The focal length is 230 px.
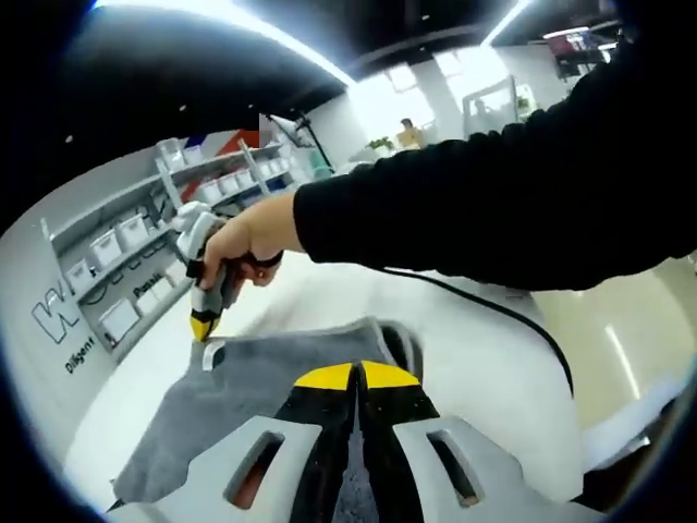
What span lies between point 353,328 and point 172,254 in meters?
3.035

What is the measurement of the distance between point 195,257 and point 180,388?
19.6cm

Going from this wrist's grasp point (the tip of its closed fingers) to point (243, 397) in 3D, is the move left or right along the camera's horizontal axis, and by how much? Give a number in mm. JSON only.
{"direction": "left", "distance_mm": 110}

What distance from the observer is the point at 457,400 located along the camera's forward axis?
4.70 inches

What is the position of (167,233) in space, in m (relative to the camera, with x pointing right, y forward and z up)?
(-2.330, 2.211, 0.336)

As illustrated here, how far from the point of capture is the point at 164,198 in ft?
7.265

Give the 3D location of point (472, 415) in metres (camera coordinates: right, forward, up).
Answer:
(0.074, 0.105, -0.096)

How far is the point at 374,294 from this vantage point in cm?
27.0

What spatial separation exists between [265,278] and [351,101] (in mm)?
5921

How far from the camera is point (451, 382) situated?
134mm

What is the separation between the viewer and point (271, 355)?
8.75 inches

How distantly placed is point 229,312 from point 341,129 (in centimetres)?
580.9

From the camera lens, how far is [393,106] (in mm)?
4460

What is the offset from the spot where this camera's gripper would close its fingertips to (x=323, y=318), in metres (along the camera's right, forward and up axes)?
(-0.032, 0.148, -0.020)

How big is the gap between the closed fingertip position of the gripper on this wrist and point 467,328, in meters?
0.107

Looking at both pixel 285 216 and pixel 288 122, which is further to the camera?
pixel 288 122

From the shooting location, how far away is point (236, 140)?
149.47 inches

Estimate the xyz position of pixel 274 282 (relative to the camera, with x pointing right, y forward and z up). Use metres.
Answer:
(-0.159, 0.456, -0.046)

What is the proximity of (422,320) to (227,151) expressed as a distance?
460.6 centimetres

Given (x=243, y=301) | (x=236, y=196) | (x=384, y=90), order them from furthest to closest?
(x=384, y=90) → (x=236, y=196) → (x=243, y=301)

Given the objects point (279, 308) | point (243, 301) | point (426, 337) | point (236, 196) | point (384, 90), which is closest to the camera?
point (426, 337)

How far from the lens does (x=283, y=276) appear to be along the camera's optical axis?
465 mm

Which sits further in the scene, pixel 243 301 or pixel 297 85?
pixel 297 85

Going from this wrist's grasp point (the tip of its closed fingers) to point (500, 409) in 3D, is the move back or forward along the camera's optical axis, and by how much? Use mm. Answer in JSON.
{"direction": "back", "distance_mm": 27}

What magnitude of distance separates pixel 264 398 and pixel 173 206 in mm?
3243

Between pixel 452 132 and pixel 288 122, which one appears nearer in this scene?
pixel 288 122

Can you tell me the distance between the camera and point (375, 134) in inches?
196.04
